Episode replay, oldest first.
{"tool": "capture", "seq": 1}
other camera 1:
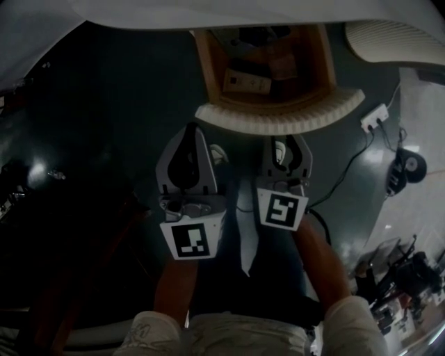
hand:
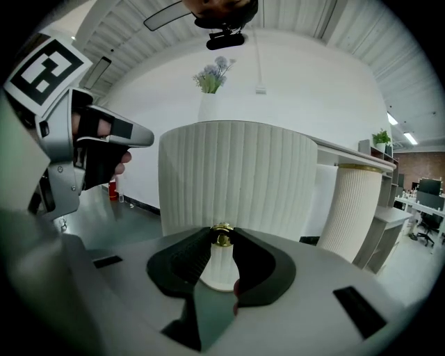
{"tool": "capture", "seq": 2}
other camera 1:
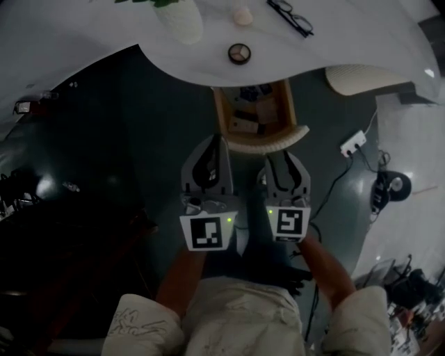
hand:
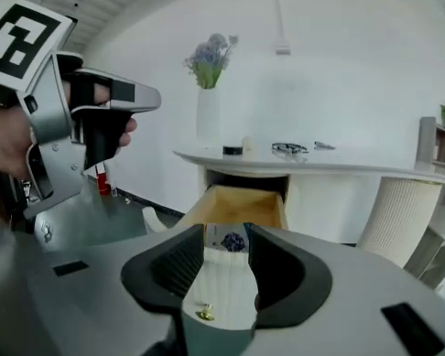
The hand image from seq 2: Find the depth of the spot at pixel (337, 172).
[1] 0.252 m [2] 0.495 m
[1] 0.252 m
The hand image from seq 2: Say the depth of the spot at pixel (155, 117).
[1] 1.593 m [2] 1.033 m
[2] 1.033 m
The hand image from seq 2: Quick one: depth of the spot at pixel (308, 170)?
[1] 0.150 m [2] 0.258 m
[2] 0.258 m
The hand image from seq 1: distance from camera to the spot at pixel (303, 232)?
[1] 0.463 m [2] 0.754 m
[2] 0.754 m
